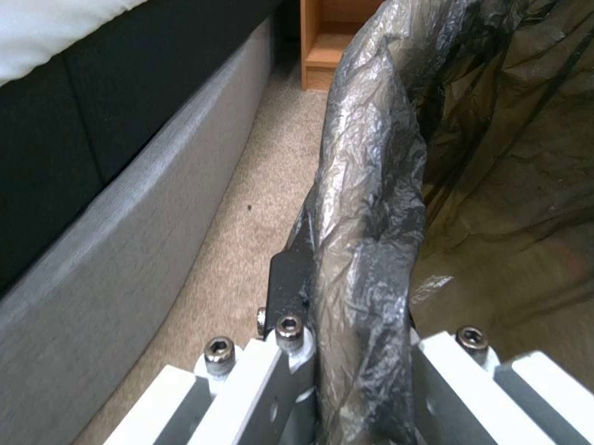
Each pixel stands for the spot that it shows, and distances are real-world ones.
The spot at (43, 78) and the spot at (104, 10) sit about 9.0 cm from each other.
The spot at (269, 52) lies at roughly 100.9 cm from the camera.
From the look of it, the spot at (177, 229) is 56.2 cm from the camera.
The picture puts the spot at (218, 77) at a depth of 68.0 cm.
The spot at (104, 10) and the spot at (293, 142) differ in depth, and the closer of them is the spot at (104, 10).
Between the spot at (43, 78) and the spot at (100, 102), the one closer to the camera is the spot at (43, 78).
